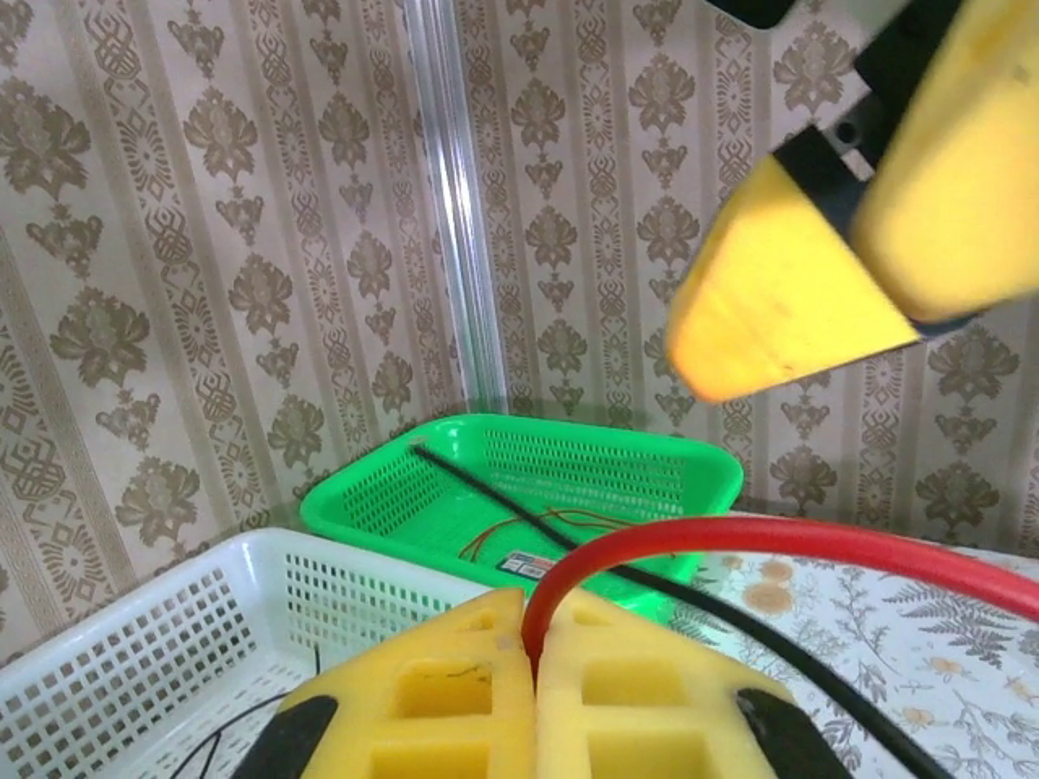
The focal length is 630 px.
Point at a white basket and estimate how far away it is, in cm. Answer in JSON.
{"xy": [124, 693], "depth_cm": 44.8}
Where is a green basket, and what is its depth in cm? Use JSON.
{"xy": [395, 507], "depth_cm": 69.2}
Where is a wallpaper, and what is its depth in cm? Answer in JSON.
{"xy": [224, 317], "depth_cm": 53.9}
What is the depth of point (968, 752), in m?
0.39
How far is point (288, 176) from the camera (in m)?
0.58
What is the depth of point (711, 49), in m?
0.59
